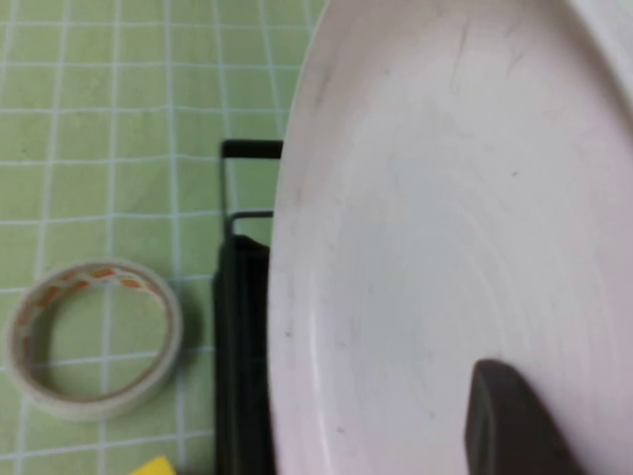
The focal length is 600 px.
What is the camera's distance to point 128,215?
14.92 inches

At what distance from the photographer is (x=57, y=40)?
17.76 inches

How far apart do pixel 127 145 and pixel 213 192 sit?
6.9 centimetres

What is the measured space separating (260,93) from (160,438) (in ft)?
0.844

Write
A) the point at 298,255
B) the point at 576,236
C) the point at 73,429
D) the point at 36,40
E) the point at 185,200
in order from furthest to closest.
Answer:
the point at 36,40 > the point at 185,200 > the point at 73,429 > the point at 298,255 > the point at 576,236

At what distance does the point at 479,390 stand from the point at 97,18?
0.458 metres

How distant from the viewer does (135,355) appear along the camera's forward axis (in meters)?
0.331

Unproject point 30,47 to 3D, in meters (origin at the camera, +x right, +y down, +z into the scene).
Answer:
(-0.209, -0.149, 0.444)

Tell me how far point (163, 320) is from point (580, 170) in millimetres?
286

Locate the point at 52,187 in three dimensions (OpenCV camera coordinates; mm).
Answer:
(-165, -40, 382)

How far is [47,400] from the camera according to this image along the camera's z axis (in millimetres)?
310

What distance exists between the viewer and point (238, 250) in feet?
1.114

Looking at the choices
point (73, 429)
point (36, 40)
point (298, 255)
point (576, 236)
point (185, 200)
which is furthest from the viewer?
point (36, 40)

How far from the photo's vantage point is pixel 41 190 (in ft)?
1.248

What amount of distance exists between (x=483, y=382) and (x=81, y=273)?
0.959 ft

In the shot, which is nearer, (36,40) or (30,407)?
(30,407)

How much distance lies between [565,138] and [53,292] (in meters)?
0.311

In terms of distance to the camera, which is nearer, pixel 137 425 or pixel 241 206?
pixel 137 425

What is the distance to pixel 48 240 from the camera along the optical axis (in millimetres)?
362

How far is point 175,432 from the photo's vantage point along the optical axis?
315 mm

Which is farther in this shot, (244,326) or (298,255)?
(244,326)

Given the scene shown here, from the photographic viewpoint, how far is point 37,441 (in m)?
0.304

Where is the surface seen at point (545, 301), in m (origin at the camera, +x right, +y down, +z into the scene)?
(0.041, 0.009, 0.106)
